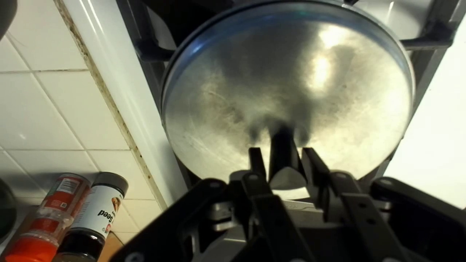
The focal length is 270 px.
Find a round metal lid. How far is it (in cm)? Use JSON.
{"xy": [287, 83], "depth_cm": 14.0}
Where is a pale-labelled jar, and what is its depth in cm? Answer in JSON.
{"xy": [96, 207], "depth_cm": 33.2}
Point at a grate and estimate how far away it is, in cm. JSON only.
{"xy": [156, 54], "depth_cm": 22.2}
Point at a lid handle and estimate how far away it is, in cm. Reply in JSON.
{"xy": [287, 176], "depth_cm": 14.6}
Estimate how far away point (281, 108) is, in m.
0.151
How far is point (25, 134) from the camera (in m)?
0.330
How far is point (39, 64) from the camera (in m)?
0.256
